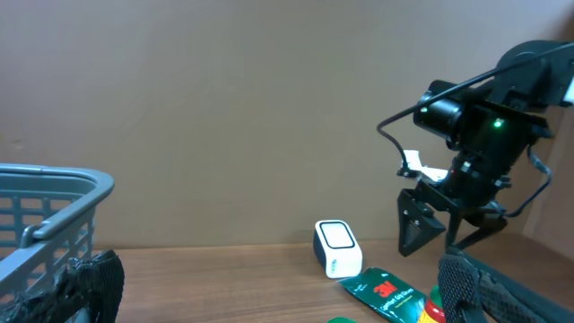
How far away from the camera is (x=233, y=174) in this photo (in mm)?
694

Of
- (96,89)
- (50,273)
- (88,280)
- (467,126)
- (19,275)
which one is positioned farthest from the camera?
(96,89)

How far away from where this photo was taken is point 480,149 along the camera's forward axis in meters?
0.33

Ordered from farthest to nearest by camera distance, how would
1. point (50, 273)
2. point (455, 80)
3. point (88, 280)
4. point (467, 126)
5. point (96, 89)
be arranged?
point (455, 80) → point (96, 89) → point (467, 126) → point (50, 273) → point (88, 280)

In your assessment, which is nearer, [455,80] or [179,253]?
[179,253]

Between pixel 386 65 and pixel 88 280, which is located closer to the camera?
pixel 88 280

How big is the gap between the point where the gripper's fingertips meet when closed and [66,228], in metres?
0.27

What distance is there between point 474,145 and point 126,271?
37.0cm

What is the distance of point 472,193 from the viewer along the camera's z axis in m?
0.34

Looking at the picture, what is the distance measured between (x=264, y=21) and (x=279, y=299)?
0.57m

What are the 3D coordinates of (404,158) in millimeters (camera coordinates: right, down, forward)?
(174, -6, 432)

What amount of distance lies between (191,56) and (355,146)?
0.44 meters

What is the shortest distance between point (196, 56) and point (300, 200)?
417 millimetres

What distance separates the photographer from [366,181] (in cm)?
78.4

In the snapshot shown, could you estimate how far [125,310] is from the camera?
86 mm

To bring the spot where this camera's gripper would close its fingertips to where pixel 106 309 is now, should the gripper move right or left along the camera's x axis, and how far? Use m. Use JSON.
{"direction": "left", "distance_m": 0.051}

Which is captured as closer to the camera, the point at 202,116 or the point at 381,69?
the point at 202,116

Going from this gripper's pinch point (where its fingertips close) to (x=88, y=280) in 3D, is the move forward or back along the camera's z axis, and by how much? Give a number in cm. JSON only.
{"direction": "back", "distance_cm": 2.1}

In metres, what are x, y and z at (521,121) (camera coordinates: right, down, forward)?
(0.250, -0.044, 0.308)

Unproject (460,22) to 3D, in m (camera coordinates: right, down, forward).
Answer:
(0.427, -0.345, 0.713)

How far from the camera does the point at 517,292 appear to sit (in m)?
0.06

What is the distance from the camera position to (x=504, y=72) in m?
0.30

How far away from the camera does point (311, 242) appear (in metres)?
0.79

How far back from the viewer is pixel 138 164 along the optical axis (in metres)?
0.64

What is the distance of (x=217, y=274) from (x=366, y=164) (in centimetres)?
45.3

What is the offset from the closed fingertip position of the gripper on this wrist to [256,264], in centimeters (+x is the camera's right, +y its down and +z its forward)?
(-7.3, 20.3, 58.2)

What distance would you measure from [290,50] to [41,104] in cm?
51.2
